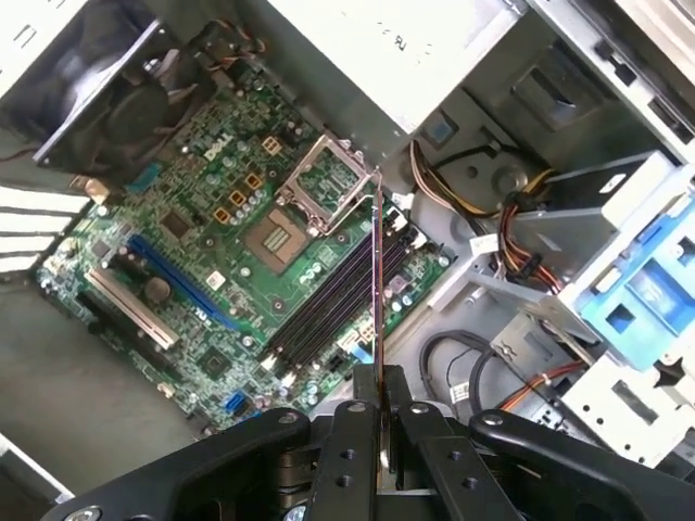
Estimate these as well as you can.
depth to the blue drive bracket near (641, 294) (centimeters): 20.2
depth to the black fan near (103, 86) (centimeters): 19.8
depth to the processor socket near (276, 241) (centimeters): 34.5
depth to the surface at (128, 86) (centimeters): 21.6
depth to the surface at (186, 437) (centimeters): 33.6
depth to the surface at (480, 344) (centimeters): 35.7
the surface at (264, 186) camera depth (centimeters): 34.2
